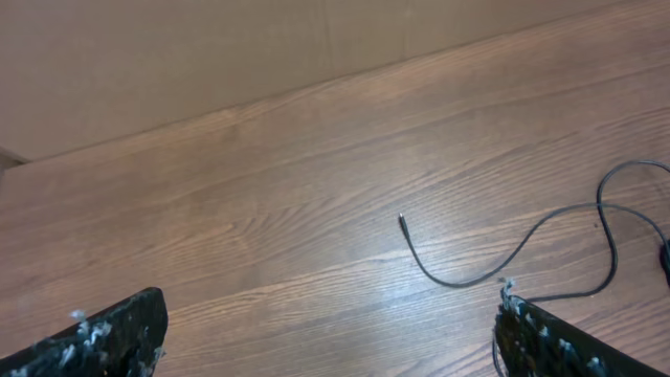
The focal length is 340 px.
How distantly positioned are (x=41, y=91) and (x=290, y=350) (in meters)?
0.60

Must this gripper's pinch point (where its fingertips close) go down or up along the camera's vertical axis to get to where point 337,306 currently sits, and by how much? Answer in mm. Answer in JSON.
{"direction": "down", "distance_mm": 150}

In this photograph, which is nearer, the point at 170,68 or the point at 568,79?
the point at 170,68

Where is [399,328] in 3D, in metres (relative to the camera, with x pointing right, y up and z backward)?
(0.095, -0.209, -0.510)

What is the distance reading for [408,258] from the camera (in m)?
0.55

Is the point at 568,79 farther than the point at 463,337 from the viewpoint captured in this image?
Yes

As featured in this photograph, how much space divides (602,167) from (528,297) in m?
0.27

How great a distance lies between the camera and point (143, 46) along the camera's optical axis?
0.55 m

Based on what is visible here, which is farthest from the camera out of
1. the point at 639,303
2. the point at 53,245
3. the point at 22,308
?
the point at 53,245

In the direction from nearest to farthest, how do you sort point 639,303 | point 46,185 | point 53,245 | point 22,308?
point 639,303
point 22,308
point 53,245
point 46,185

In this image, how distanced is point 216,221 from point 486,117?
1.752 feet

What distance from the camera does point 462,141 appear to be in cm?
62.1

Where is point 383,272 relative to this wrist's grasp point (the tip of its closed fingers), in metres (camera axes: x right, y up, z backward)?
(0.077, -0.100, -0.450)

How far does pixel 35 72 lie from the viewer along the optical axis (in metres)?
0.55

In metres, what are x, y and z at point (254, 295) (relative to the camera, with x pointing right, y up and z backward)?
(-0.133, -0.174, -0.554)

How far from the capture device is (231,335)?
20.99 inches

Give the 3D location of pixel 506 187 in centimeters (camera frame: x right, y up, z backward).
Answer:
(28.9, 0.2, -57.7)

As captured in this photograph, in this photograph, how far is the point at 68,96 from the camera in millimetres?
601

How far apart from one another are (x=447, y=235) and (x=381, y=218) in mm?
111

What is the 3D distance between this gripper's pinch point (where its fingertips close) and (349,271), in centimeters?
46.8

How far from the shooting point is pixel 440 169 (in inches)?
23.82

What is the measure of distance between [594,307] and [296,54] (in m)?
0.64

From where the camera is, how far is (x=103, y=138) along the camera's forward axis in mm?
711

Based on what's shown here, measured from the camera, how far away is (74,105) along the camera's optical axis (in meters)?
0.62

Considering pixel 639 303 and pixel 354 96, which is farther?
pixel 354 96

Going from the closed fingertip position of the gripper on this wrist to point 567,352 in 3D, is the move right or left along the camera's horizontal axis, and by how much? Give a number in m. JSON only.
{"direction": "right", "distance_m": 0.048}

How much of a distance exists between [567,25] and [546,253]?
49.7 cm
